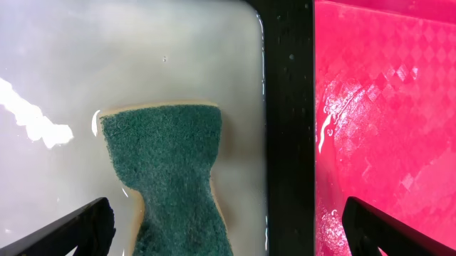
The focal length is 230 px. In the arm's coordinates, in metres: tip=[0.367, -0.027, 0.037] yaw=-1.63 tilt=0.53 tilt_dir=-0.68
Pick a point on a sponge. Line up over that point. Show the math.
Sponge: at (162, 137)
Spot straight below the gripper: (201, 181)
Offset right in the image ≈ -0.025 m
Offset up in the image ≈ 0.030 m
Image right, in the arm's axes = (cos(yaw), sin(yaw)) = (cos(-1.63), sin(-1.63)) = (-0.059, -0.998)
Image up, in the arm's axes = (-sin(yaw), cos(yaw)) = (0.998, -0.059)
Move = offset right × image right + offset up × image up = -0.025 × (-0.059, -0.998) + 0.030 × (0.998, -0.059) = (0.031, 0.023) m
Target = tip + move = (0.367, -0.027) + (0.031, 0.023) = (0.398, -0.004) m
Distance to move = √(0.031² + 0.023²) = 0.039 m
Lined up before moving (within 0.02 m)? 0.039 ≥ 0.02, so no
